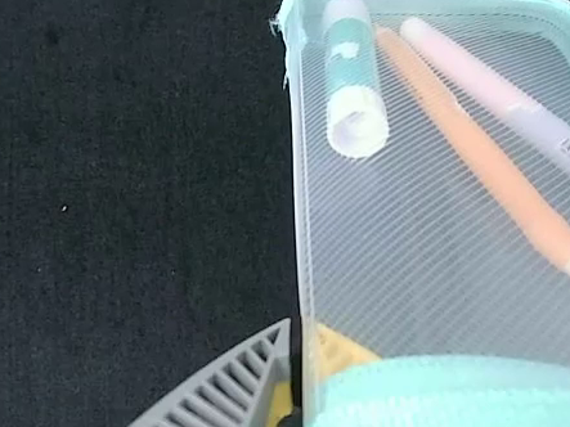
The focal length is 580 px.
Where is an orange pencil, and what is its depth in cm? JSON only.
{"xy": [514, 181], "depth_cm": 19.6}
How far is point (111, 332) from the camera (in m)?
0.27
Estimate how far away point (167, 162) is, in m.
0.27
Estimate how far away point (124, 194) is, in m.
0.27
